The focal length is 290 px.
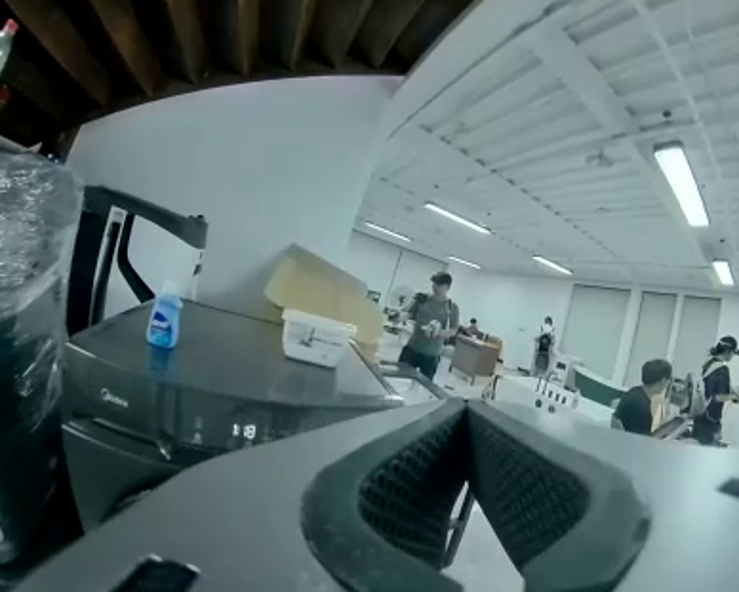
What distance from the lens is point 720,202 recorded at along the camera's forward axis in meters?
1.212

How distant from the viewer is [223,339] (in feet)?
2.139

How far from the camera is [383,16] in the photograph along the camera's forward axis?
3.702 feet

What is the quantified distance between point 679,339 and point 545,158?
428.6 cm

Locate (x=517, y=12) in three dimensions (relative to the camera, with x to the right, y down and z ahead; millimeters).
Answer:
(552, -1255, 789)

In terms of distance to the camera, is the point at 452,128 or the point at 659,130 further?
the point at 452,128

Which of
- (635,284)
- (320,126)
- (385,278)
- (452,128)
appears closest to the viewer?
(320,126)

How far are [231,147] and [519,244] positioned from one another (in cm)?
453.2

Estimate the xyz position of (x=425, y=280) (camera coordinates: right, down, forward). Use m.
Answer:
(1.232, -0.332, 6.334)

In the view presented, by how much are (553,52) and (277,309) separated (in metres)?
1.776

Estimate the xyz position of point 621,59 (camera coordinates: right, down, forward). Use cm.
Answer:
(127.5, -129.9, 83.8)

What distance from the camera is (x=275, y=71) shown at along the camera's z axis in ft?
4.744

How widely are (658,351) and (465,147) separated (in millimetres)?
4761

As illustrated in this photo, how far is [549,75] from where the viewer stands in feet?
4.063

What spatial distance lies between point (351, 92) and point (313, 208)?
0.828 m

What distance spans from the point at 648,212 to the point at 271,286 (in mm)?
3542

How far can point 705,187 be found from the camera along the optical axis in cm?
120.4

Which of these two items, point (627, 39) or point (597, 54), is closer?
point (627, 39)

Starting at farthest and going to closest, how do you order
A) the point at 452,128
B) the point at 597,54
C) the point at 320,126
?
the point at 452,128 > the point at 320,126 > the point at 597,54

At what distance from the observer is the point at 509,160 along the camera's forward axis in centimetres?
243.5

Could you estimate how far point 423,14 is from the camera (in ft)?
3.744

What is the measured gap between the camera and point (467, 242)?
506.3 centimetres

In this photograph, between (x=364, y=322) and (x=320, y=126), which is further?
(x=320, y=126)
